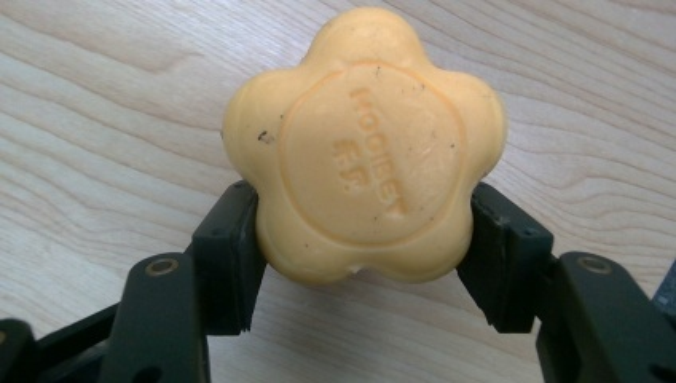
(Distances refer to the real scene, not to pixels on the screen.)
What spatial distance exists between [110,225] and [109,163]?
0.022m

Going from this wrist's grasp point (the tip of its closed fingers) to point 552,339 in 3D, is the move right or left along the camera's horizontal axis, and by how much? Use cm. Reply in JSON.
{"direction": "right", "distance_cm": 3.3}

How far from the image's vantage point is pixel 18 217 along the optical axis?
0.397 ft

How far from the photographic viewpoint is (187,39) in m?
0.116

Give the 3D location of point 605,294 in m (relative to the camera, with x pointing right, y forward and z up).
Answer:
(0.046, 0.058, -0.018)

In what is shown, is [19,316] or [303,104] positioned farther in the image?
[19,316]

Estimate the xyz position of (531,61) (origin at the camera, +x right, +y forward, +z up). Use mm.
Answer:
(69, 122, 46)

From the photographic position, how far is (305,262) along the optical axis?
0.232 ft

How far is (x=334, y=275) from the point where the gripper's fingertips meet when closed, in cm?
4.3

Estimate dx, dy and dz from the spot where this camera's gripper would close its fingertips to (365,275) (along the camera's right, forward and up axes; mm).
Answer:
(2, 19, -25)

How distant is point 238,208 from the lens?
0.249ft

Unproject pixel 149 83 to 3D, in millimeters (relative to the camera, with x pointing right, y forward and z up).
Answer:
(-64, 117, 37)

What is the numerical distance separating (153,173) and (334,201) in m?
0.084

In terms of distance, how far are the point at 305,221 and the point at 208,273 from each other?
0.071 ft

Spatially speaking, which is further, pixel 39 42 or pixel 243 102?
pixel 39 42

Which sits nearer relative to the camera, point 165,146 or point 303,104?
point 303,104

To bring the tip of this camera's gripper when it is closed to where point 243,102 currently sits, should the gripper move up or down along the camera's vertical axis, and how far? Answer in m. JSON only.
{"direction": "up", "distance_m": 0.024}

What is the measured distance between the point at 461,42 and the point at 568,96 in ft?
0.146

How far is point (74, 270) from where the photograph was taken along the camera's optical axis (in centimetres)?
12.6

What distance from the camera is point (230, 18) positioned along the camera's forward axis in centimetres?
11.6

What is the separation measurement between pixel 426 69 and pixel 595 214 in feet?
0.364

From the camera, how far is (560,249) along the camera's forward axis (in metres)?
0.133

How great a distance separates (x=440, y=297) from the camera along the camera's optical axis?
133 millimetres

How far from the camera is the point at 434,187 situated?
65mm

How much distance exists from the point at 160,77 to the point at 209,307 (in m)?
0.085
